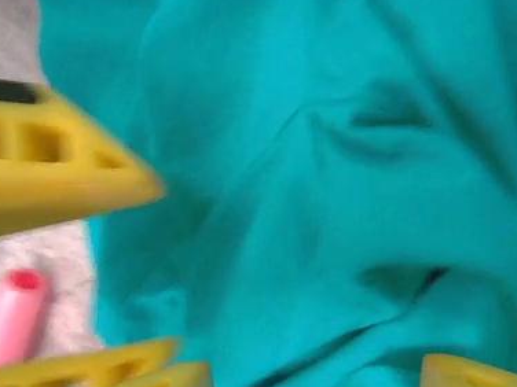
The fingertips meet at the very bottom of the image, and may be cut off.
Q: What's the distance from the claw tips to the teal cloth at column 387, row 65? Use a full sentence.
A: The teal cloth at column 387, row 65 lies roughly 8.6 cm from the fingertips.
